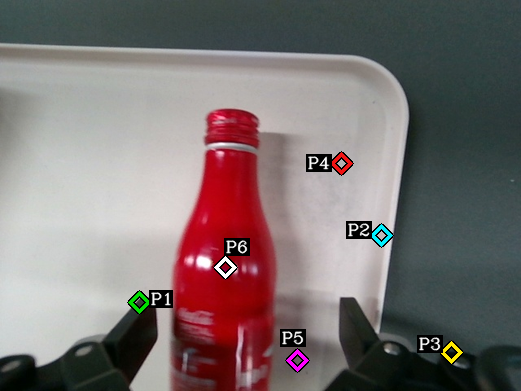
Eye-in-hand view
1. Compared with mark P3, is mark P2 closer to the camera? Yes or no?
no
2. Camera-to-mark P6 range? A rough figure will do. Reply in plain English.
The scene depth at mark P6 is 14 cm.
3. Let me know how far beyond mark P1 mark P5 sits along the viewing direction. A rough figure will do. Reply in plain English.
The distance from the camera to mark P5 exceeds that to mark P1 by 5 cm.
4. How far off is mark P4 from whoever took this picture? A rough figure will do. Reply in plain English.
Mark P4 is at a depth of 18 cm.
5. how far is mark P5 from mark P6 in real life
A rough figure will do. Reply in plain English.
In the real scene, mark P6 and mark P5 are separated by 8 cm, point to point.
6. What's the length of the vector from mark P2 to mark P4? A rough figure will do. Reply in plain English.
The straight-line distance between mark P2 and mark P4 is 5 cm.
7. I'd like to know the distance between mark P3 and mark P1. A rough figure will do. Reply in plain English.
The Euclidean distance from mark P3 to mark P1 measures 12 cm.
